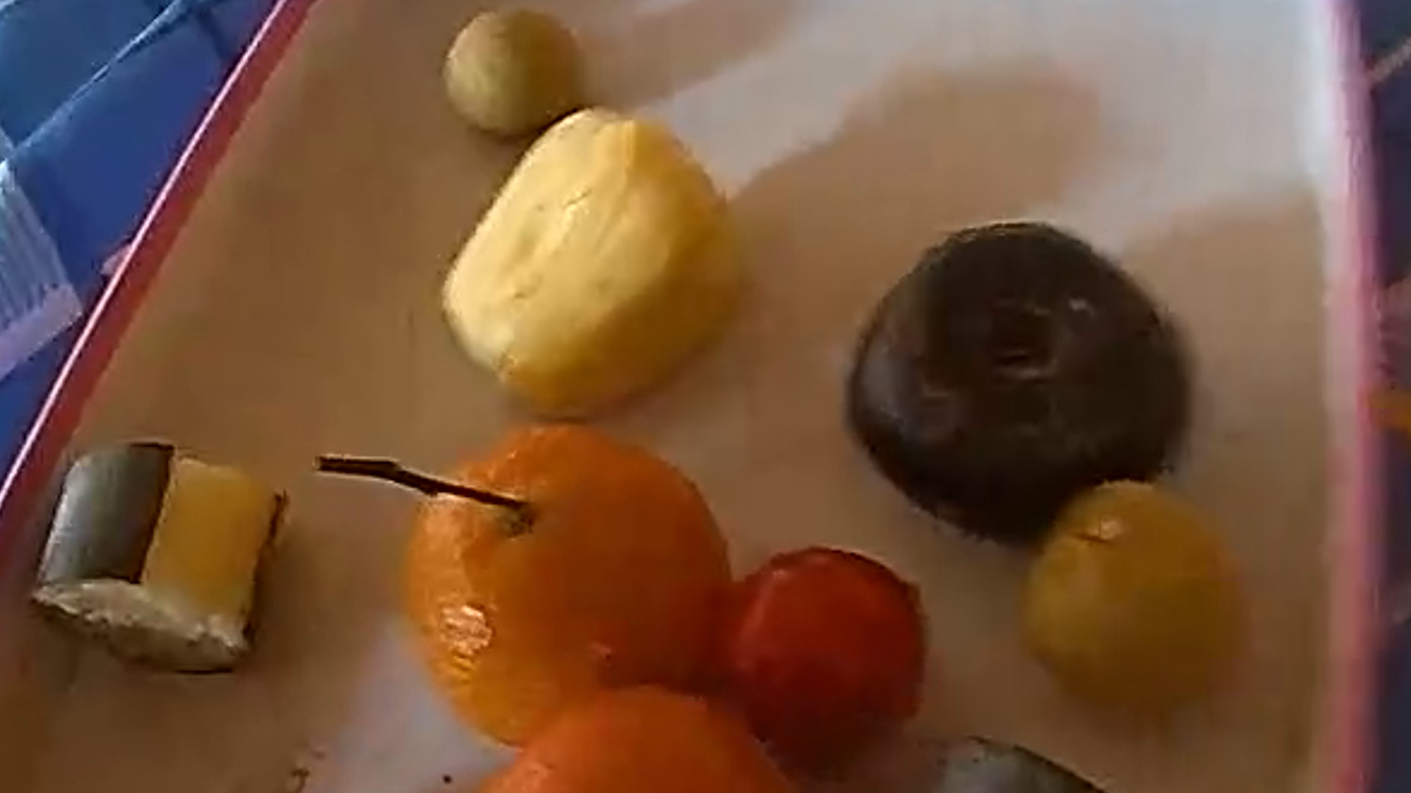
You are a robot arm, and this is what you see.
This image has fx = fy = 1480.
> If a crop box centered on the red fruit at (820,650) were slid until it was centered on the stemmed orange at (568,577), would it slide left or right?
left
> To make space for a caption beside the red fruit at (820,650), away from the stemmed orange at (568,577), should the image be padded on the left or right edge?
right
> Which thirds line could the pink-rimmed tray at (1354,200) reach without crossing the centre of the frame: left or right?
right
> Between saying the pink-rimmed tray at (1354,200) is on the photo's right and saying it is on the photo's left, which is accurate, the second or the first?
the first
